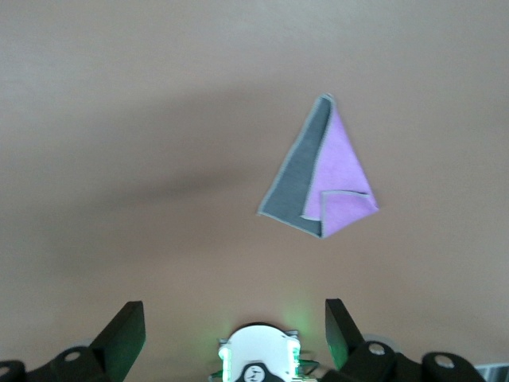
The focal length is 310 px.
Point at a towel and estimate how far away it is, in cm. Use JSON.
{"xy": [319, 194], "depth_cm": 56.2}
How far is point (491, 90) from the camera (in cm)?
48.1
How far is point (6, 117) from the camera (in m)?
0.503
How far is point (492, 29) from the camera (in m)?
0.445
